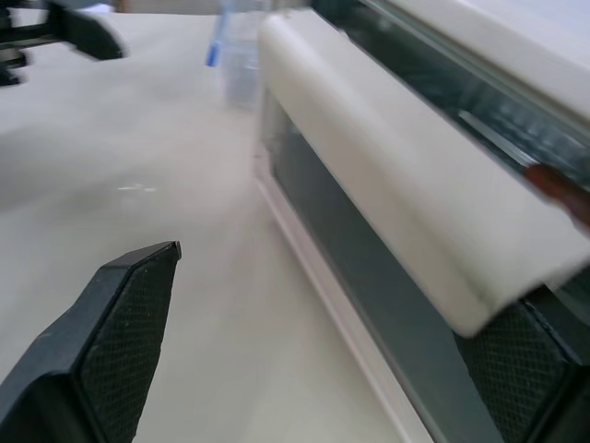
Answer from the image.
<question>Hey, which is nearer the camera, the point at 398,133 or the point at 477,263?</question>
<answer>The point at 477,263.</answer>
<question>From the camera, how far is the point at 548,298 in cm? No need to be exact.</question>
<answer>7 cm.</answer>
<question>what depth is the point at 480,378 at
Give it in cm. No need to be exact.</question>
<answer>8 cm.</answer>
<question>Could you estimate how far the wide cream bar handle seen at 396,175 is from the camera in cm? No need to be exact.</question>
<answer>9 cm.</answer>
<question>Give me the direct distance from the point at 477,263 to the point at 456,143. Give it in cm. No need to be exact.</question>
<answer>3 cm.</answer>
<question>Please determine how far apart the point at 480,378 and the wide cream bar handle seen at 396,175 are. Give it in cm. No need to be exact.</question>
<answer>5 cm.</answer>
<question>How distant is the point at 154,318 from the point at 398,133 in cm? No need to be exact.</question>
<answer>8 cm.</answer>
<question>Quick one: depth of the point at 154,318 in cm? No need to be exact.</question>
<answer>8 cm.</answer>
